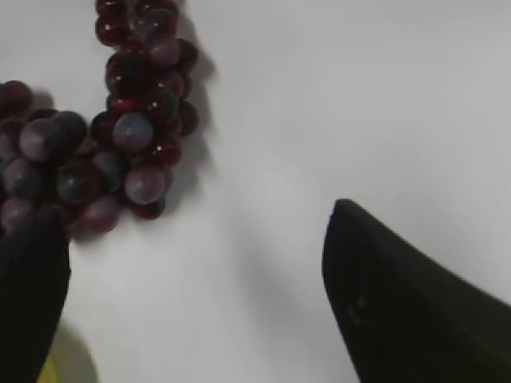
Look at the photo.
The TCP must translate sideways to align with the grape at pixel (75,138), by 2 inches to the left.
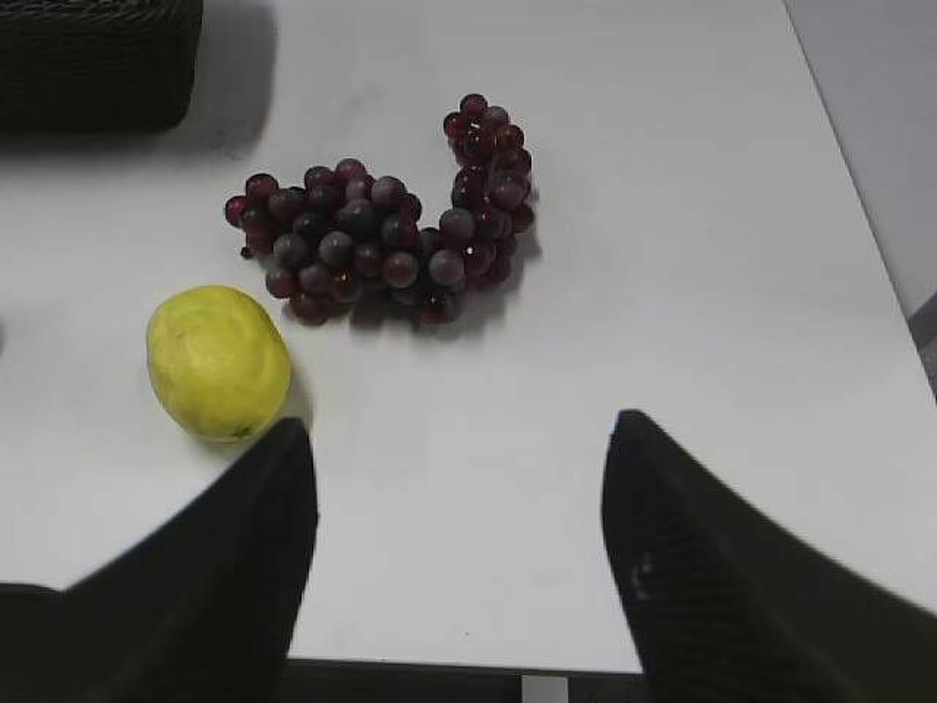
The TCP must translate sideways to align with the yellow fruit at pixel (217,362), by 4 inches to the left.
